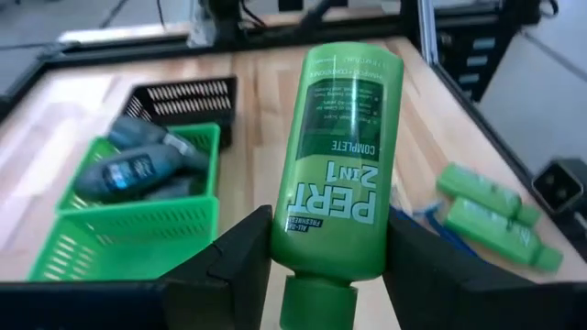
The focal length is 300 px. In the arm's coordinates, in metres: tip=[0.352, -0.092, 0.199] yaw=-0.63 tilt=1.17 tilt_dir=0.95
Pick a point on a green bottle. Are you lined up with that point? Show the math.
Green bottle: at (339, 157)
Going straight down, the gripper lands at: (323, 220)
Gap right in the image ≈ 0.003 m
Gap up in the image ≈ 0.002 m
Image right, in the arm's axes = (cos(yaw), sin(yaw)) = (cos(-0.63), sin(-0.63)) = (0.808, -0.589)
Image up, in the arm's axes = (-sin(yaw), cos(yaw)) = (0.589, 0.808)
Move = gap right * image right + gap up * image up = 0.003 * (0.808, -0.589) + 0.002 * (0.589, 0.808) = (0.004, 0.000) m
Target = tip + move = (0.352, -0.092) + (0.004, 0.000) = (0.356, -0.092) m
Distance to move = sqrt(0.004^2 + 0.000^2) = 0.004 m
Lined up (within 0.02 m)? 0.004 < 0.02, so yes
